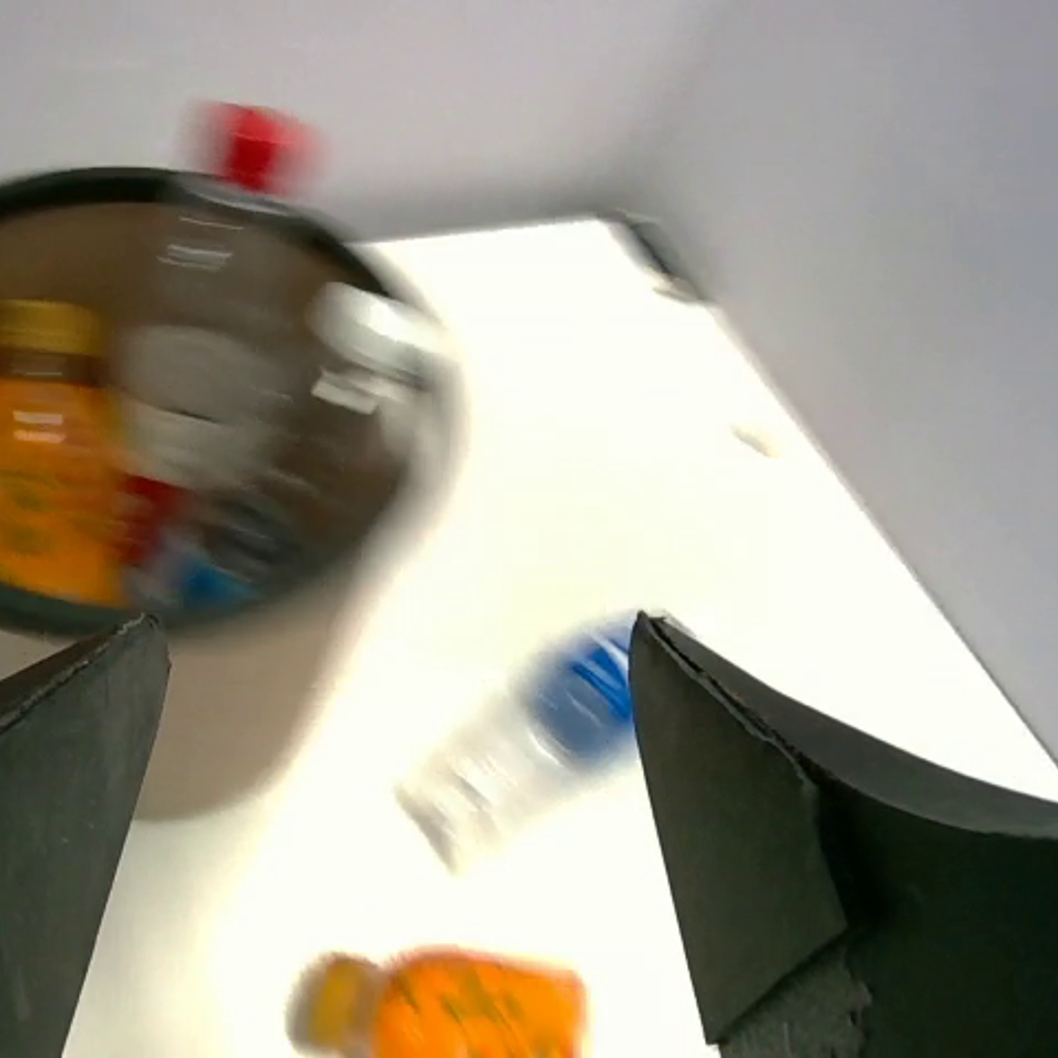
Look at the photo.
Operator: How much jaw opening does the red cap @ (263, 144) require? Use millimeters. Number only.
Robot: 30
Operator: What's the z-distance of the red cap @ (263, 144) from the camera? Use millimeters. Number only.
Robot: 283
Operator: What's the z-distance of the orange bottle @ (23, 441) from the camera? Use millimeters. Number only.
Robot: 308
